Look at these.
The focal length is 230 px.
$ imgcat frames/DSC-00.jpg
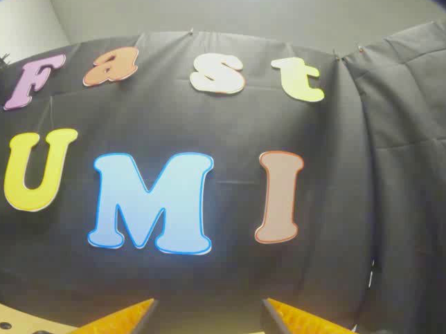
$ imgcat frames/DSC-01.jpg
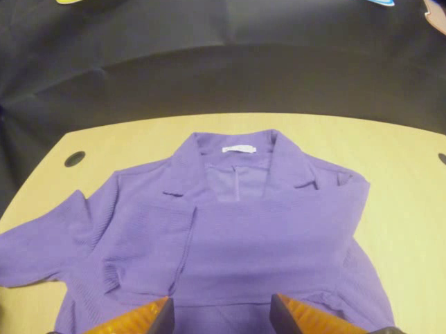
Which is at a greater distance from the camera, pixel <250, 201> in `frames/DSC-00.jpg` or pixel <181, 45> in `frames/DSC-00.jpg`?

pixel <181, 45> in `frames/DSC-00.jpg`

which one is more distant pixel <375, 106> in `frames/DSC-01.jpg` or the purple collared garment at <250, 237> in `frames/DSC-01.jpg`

pixel <375, 106> in `frames/DSC-01.jpg`

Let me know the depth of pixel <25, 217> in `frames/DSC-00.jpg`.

49.2 cm

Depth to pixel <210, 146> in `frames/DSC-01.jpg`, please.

37.5 cm

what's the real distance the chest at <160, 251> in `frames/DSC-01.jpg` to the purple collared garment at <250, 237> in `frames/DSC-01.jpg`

10.3 cm

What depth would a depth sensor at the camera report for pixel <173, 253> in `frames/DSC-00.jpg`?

56.2 cm

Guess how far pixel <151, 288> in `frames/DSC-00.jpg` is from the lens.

53.1 cm

